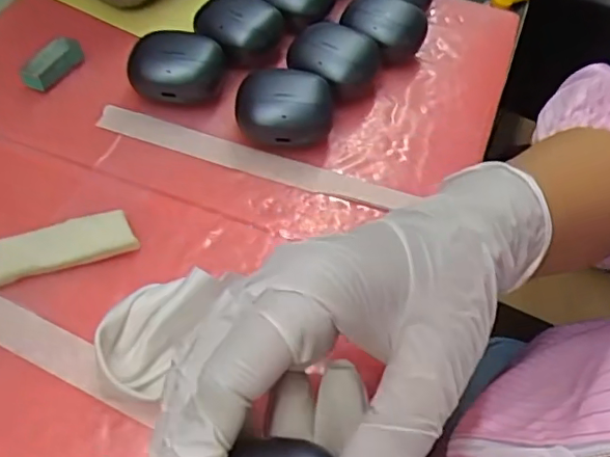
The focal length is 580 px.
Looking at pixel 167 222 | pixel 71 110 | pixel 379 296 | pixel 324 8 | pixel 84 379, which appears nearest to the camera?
pixel 379 296

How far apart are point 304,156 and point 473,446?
7.51 inches

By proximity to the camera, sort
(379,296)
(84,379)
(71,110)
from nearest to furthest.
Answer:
(379,296), (84,379), (71,110)

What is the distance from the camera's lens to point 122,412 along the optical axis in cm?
24.8

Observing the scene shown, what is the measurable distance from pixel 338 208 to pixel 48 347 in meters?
0.159

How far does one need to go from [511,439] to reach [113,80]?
1.014 feet

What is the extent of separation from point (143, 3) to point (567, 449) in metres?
0.377

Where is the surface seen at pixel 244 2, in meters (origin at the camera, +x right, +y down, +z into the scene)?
(-0.040, -0.149, 0.384)

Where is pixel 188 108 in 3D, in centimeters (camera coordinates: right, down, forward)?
(-7.0, -7.2, 34.9)

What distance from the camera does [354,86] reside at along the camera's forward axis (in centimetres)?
36.1

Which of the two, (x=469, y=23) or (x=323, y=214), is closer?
(x=323, y=214)

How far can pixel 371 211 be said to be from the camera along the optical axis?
1.053ft

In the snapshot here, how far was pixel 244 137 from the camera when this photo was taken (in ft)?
1.119

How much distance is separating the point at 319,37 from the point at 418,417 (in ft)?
0.853

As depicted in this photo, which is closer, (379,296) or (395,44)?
(379,296)

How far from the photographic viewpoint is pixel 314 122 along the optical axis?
0.330m

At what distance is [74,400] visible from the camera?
25.0 cm

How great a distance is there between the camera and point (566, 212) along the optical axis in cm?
24.3

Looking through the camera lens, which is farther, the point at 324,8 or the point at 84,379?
the point at 324,8

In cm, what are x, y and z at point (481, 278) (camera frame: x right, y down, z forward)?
(5.8, 1.7, 19.2)

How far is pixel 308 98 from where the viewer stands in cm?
32.9

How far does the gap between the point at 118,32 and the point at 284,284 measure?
295 mm

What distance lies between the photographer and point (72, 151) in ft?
1.085
